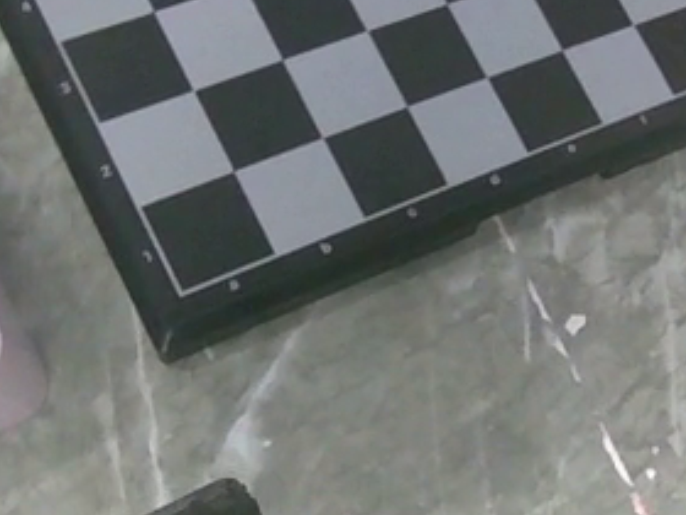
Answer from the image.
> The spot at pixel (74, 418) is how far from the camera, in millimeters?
361 mm.
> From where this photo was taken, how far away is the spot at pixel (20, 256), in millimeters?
379 mm.
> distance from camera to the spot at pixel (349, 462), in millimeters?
357 mm.
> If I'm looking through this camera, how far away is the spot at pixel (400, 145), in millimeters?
379 mm.
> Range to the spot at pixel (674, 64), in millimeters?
396 mm.
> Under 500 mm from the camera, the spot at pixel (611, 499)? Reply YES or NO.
YES.
